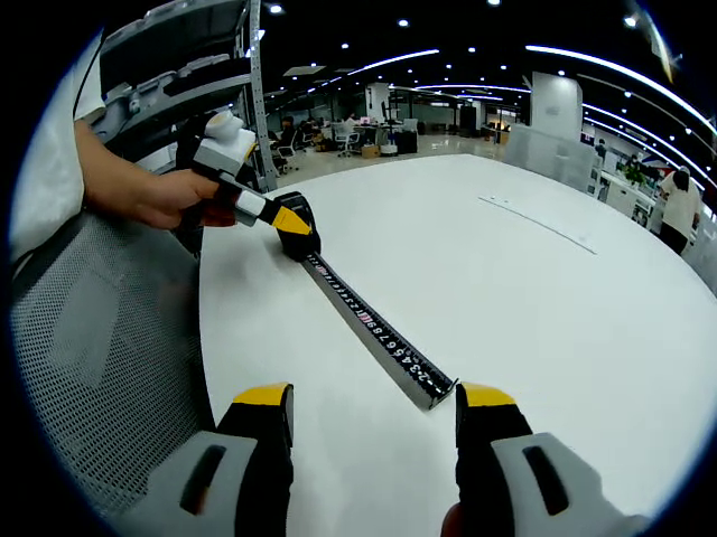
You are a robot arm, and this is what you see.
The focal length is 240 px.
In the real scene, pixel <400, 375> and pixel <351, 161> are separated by 4339 millimeters, point to point.
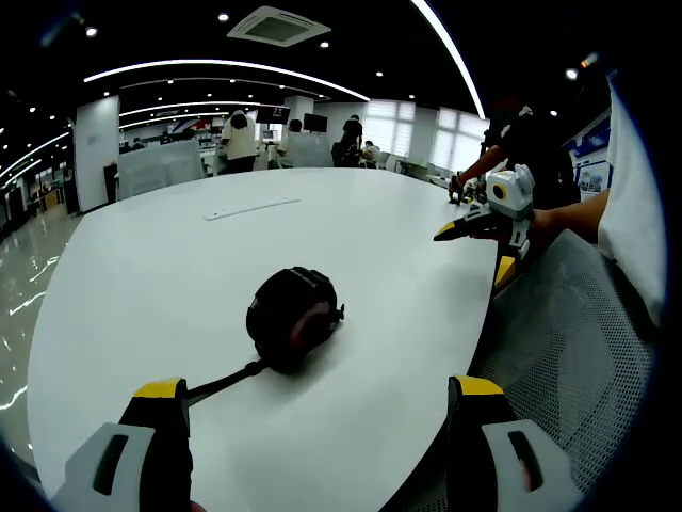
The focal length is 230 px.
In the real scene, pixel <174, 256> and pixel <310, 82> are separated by 6154 millimeters, point to point.
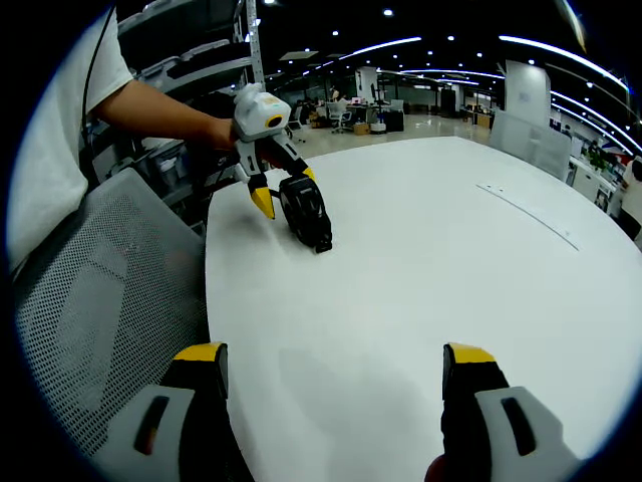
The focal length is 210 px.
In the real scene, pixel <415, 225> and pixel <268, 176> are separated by 436 millimeters, point to point.
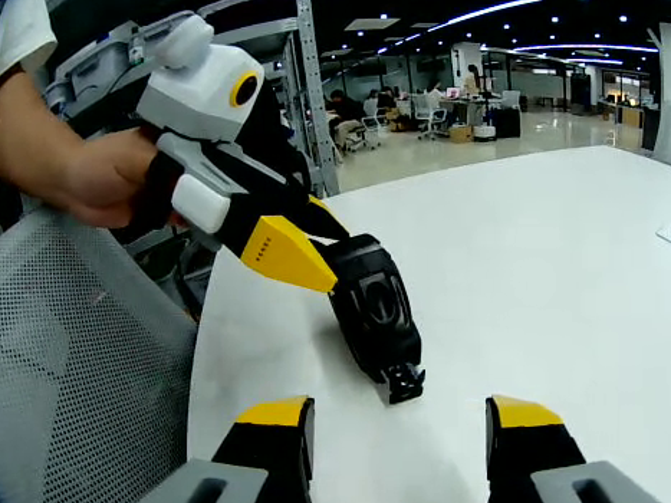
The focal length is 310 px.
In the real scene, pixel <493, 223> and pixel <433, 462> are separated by 300 millimeters, point to point.
